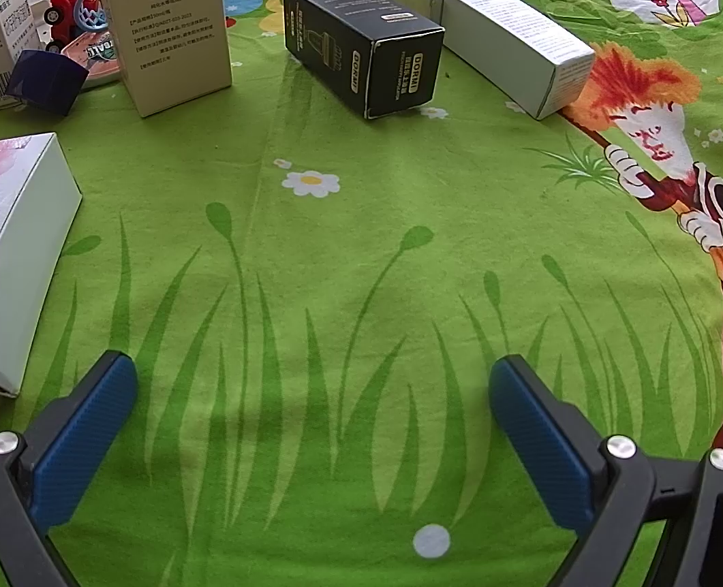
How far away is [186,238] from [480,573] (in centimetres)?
14.0

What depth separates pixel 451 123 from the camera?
0.179 m

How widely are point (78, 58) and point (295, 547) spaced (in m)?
0.256

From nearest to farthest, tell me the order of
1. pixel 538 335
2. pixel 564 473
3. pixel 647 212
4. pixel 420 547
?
pixel 564 473 < pixel 420 547 < pixel 538 335 < pixel 647 212

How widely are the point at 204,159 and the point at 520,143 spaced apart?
0.142 metres

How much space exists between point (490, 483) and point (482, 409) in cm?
2.2

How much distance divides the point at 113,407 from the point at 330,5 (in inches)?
6.91

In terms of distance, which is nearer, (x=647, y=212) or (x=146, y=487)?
(x=146, y=487)

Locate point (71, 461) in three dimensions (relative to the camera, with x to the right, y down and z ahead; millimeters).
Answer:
(-60, 39, 69)

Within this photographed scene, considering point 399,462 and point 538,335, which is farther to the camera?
point 538,335

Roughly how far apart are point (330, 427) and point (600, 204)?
147mm

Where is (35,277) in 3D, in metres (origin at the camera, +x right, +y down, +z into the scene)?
(-0.106, -0.001, 0.107)

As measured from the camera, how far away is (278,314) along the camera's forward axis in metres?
0.124

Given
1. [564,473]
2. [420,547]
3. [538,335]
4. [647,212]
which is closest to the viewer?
[564,473]

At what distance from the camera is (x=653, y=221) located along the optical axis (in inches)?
6.41

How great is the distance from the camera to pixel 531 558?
0.310ft

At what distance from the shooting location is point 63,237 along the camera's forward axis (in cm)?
12.5

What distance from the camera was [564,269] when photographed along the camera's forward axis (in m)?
0.144

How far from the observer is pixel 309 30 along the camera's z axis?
0.550ft

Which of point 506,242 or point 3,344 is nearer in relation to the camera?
point 3,344

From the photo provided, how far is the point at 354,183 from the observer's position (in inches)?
6.03

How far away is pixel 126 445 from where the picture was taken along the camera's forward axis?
0.098m

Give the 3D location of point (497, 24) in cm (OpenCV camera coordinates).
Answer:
(7.4, -13.2, 17.4)
